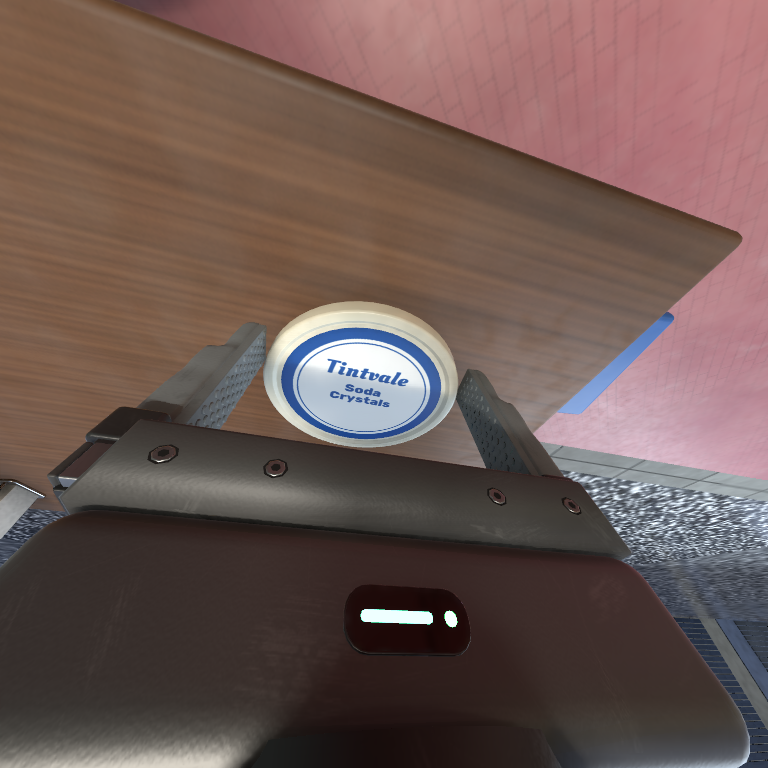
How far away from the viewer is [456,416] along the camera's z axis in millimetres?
275

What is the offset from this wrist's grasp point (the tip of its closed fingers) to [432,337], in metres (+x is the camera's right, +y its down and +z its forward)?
(0.031, -0.011, -0.021)

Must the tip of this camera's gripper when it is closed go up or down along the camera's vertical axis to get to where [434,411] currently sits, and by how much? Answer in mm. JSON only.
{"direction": "down", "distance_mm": 28}

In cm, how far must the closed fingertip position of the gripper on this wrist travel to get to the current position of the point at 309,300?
7.2

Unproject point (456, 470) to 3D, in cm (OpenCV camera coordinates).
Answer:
(1.8, 2.2, 6.9)

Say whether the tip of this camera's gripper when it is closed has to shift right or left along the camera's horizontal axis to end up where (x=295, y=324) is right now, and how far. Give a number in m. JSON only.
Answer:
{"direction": "left", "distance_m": 0.033}

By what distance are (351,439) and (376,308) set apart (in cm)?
10.3

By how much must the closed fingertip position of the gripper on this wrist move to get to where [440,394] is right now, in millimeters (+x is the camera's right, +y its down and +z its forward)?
(41, 17, 9)

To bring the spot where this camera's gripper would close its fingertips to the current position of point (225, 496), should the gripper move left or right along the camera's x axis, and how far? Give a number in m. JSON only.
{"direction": "left", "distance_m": 0.020}

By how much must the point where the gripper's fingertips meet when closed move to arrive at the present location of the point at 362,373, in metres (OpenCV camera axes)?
(-0.004, 0.005, -0.002)

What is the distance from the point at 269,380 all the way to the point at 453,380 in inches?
3.96

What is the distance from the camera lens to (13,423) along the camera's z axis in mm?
289

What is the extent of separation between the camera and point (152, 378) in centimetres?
24.1

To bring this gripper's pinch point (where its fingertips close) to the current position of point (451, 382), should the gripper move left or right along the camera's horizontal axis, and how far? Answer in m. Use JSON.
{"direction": "right", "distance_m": 0.045}

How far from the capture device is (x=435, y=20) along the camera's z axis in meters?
0.558

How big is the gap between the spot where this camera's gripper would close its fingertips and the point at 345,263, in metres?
0.067

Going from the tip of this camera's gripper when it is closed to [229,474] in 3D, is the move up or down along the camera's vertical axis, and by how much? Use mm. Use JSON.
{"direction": "down", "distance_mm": 28}

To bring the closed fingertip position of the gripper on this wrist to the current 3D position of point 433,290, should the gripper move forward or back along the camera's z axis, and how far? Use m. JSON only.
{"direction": "forward", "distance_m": 0.030}

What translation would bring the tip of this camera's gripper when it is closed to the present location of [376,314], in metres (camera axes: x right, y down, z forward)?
(0.005, -0.020, -0.029)

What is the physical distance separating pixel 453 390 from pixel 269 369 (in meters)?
0.101
